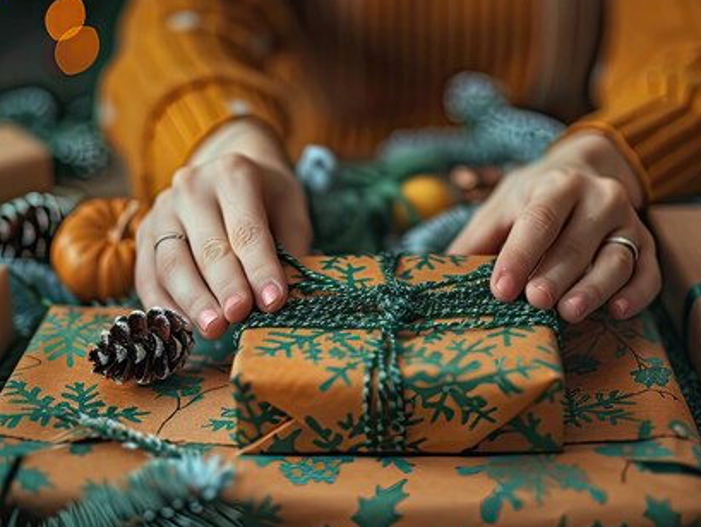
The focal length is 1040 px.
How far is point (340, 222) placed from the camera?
2.82ft

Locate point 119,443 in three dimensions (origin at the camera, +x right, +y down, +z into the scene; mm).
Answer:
(-134, 104, 610)

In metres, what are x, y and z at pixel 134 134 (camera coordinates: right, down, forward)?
(-0.20, -0.12, 0.97)

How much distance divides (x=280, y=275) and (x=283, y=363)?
81mm

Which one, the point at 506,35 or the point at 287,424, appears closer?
the point at 287,424

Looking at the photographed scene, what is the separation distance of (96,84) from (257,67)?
292mm

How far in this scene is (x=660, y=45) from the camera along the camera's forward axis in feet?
3.40

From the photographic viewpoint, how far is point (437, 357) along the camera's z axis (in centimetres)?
59

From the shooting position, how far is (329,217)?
860 mm

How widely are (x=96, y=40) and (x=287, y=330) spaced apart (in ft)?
2.64

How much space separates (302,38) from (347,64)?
58 mm

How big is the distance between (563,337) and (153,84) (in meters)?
0.48

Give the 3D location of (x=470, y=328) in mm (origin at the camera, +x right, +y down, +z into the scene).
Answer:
(71, 39, 618)

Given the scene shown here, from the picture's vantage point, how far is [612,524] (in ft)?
1.82

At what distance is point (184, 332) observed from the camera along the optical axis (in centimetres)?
66

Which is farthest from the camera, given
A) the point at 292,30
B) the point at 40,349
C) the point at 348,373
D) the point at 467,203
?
the point at 292,30

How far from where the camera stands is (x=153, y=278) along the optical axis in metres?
0.73

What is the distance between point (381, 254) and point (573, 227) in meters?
0.13

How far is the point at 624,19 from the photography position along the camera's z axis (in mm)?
1103

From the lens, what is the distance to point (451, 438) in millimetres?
584

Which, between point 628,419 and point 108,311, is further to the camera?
point 108,311

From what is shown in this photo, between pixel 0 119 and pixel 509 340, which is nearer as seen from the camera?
pixel 509 340

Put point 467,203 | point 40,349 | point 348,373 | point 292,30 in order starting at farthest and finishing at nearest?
point 292,30, point 467,203, point 40,349, point 348,373
